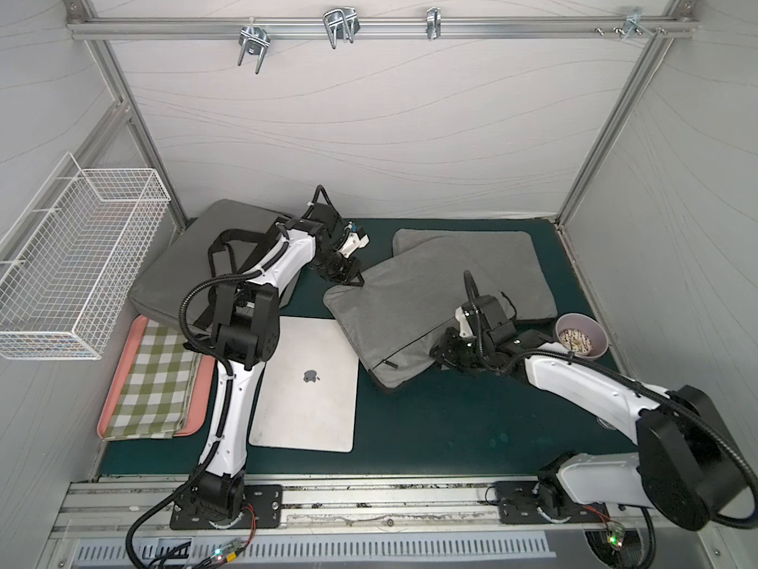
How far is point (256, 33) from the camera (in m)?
0.790
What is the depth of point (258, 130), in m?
1.031
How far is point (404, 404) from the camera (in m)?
0.876
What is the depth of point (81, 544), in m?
0.721
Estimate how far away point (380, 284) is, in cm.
100.0
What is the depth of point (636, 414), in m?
0.463
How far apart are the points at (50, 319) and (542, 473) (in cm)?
86.0
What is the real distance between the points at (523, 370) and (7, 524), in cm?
85.0
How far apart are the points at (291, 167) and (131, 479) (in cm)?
80.4
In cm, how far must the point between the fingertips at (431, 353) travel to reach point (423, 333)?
4.5
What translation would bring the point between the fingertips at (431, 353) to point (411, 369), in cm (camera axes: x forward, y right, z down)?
-3.1, -4.8, 2.6
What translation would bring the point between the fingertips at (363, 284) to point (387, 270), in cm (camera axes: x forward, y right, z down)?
2.1, 6.2, -3.5
